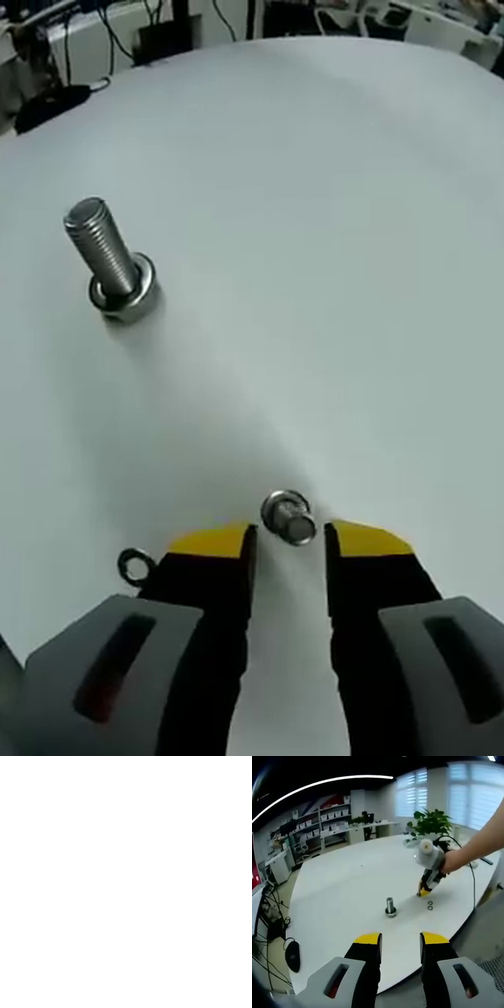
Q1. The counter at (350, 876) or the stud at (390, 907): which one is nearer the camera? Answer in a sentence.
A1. Between the stud at (390, 907) and the counter at (350, 876), the nearer to the camera turns out to be the stud.

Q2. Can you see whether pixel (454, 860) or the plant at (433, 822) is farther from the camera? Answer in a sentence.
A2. Comparing pixel (454, 860) with the plant at (433, 822), the object at greater depth is the plant at (433, 822).

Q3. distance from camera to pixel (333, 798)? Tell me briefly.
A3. Along the camera's viewing axis, pixel (333, 798) is 3800 millimeters out.

